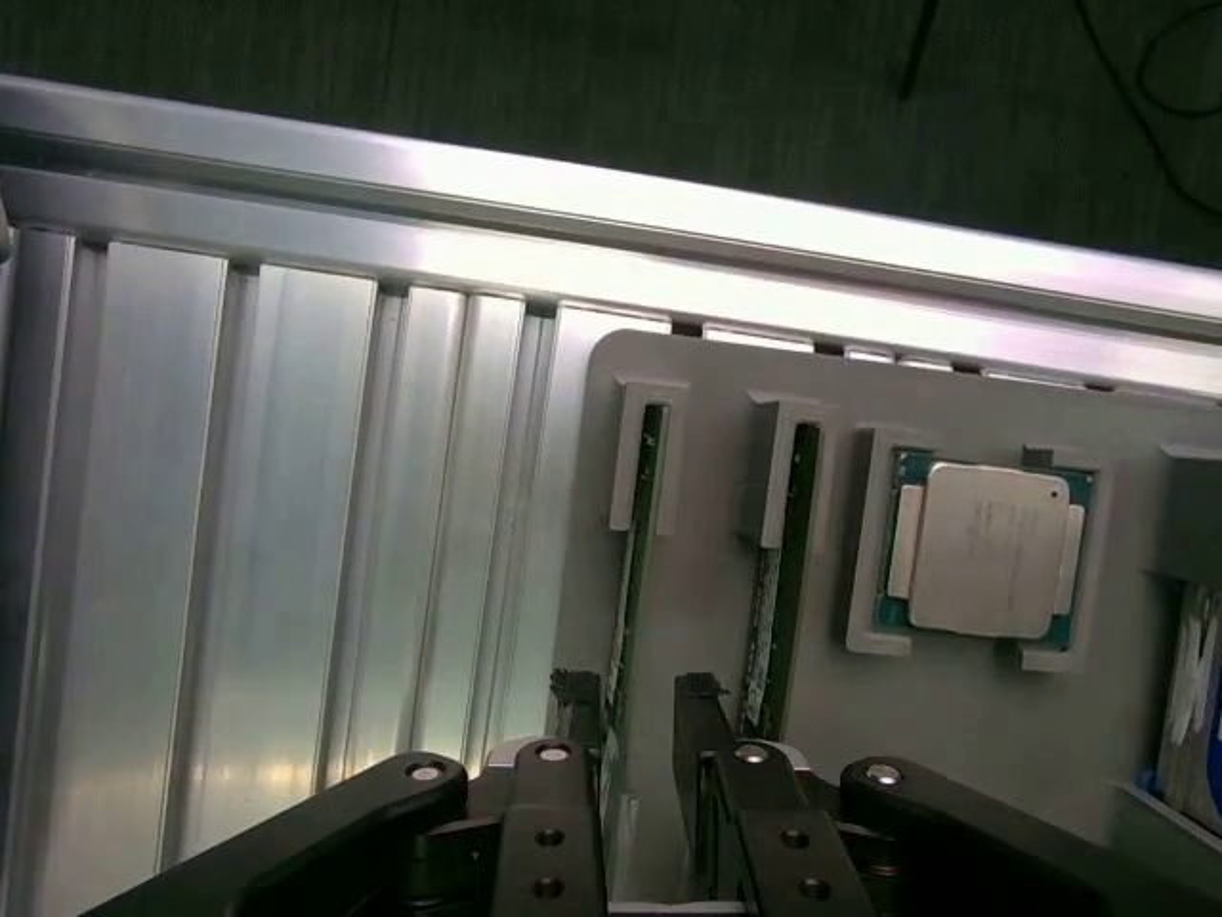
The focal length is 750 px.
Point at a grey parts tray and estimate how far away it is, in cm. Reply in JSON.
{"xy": [1037, 725], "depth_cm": 20.6}
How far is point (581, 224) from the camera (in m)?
0.203
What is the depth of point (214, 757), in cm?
20.7
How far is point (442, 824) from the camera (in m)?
0.098
